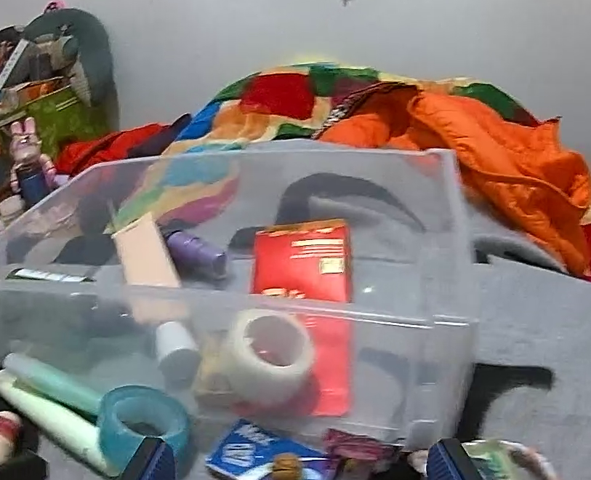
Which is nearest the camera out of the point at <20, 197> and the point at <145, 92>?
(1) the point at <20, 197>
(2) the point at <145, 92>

(1) the point at <20, 197>

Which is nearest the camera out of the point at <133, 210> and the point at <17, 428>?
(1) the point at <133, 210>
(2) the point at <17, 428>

(2) the point at <17, 428>

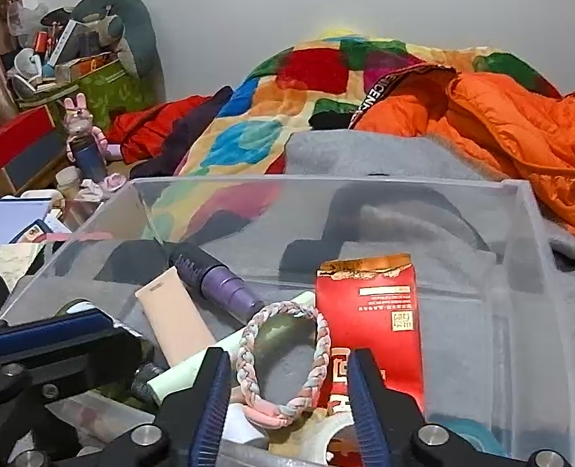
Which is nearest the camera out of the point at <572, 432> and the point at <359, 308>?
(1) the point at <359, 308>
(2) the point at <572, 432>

(2) the point at <572, 432>

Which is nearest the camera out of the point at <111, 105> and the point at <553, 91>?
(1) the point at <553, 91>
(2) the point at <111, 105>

(1) the point at <553, 91>

